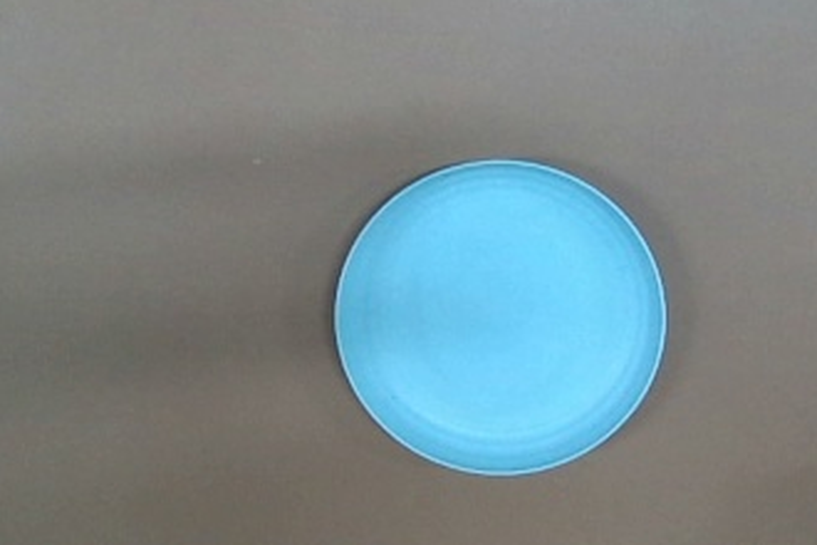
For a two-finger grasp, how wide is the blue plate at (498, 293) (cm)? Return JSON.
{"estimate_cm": 20.3}
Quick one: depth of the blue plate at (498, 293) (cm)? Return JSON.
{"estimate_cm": 60.8}
